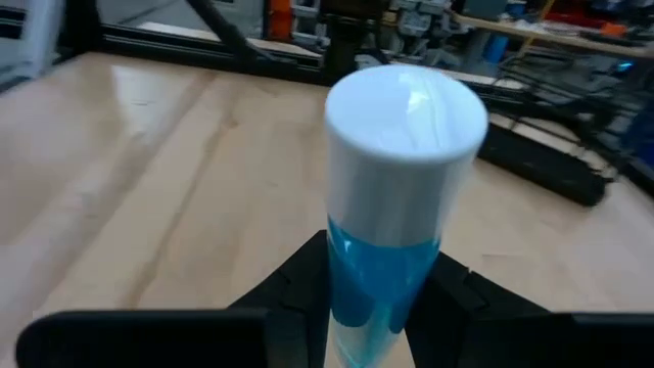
Farther one, the white cap at 406,127 or the point at 608,173?
The point at 608,173 is more distant.
Less than 20 centimetres from the camera: is that where the point at 239,173 is?
no
What depth would a depth sensor at the camera report for the point at 212,189?
Estimated at 28 centimetres.
Quick one: the point at 149,122 or the point at 209,290, which is farther out from the camera?
The point at 149,122, by depth.
Please verify whether the lens is less than 3 centimetres from the point at 373,247.
no
